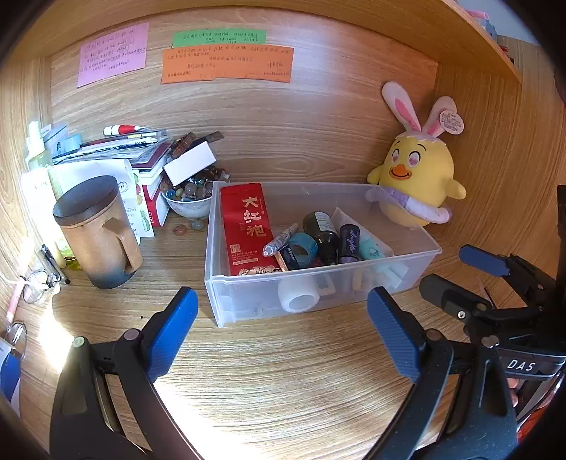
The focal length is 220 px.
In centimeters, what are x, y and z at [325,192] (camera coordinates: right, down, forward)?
(6.2, -5.3, 31.2)

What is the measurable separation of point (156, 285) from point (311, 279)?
183 mm

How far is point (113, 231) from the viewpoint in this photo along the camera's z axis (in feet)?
0.523

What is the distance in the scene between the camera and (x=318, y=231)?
0.881 ft

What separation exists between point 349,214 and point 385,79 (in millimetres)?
274

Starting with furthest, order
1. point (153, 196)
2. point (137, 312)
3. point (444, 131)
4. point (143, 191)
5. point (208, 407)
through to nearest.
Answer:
point (444, 131) → point (153, 196) → point (143, 191) → point (137, 312) → point (208, 407)

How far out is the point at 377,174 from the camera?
0.408 metres

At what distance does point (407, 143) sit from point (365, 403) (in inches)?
14.95

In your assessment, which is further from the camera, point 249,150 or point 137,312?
point 249,150

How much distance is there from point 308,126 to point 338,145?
0.072 meters

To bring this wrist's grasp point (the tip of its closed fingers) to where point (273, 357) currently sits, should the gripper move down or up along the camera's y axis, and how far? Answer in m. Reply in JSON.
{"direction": "down", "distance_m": 0.086}

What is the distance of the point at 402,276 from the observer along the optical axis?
0.730 feet

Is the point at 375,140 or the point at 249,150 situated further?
the point at 375,140

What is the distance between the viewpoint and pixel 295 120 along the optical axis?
34.0cm

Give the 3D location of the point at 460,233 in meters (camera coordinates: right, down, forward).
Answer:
(0.346, 0.009, 0.318)

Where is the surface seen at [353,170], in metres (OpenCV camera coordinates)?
(0.147, -0.121, 0.422)

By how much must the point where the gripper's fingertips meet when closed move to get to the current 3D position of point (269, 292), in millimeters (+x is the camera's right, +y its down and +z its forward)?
(-11, 18, 44)

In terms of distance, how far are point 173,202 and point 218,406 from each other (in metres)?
0.254

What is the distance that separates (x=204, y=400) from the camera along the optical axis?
0.133 m

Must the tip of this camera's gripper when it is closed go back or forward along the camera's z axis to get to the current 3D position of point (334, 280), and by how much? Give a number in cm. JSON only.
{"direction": "forward", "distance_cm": 5.4}

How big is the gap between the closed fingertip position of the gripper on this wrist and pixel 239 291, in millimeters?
49

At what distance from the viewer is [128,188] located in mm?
220

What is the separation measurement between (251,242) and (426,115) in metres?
0.455

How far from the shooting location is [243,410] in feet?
0.433

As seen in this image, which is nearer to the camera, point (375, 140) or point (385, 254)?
point (385, 254)

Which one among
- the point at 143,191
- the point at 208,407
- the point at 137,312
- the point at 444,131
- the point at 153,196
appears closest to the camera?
the point at 208,407

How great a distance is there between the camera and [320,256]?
0.261 m
